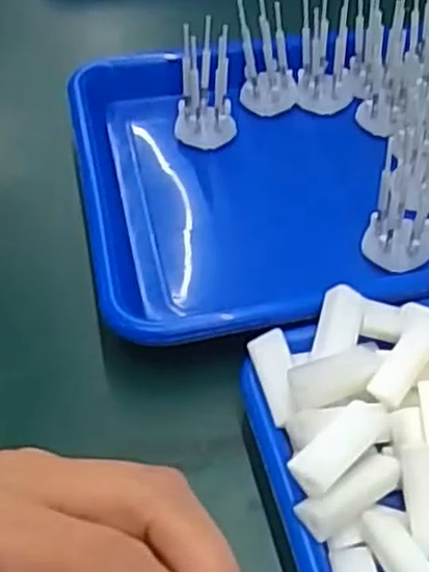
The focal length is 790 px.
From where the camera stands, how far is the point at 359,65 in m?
0.55

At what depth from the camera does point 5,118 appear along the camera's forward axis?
0.77 meters

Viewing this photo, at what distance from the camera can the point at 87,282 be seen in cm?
83.4

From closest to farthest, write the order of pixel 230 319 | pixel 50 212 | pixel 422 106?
pixel 230 319, pixel 422 106, pixel 50 212

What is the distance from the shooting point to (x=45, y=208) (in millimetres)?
805

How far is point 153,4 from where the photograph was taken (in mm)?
708

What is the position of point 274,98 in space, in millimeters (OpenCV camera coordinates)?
(42, -127, 537)

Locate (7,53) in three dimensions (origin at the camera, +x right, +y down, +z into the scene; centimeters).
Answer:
(-18.2, -20.7, 73.5)

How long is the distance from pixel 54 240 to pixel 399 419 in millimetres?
538

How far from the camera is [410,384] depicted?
1.156 feet

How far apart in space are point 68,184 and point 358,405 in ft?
1.70

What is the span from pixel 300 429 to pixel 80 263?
0.53 meters

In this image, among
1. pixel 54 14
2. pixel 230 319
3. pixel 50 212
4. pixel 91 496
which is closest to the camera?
pixel 91 496

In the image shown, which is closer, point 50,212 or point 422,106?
point 422,106

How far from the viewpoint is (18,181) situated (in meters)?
0.80

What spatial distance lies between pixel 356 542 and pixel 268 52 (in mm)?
335

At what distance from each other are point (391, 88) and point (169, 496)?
1.303 ft

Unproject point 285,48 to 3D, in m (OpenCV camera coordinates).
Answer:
(0.048, -0.159, 0.532)

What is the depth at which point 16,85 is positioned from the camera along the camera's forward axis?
751 mm

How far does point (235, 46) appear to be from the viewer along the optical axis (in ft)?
1.80

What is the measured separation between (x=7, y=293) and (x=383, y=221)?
49.6 cm

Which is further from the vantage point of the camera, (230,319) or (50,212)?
(50,212)
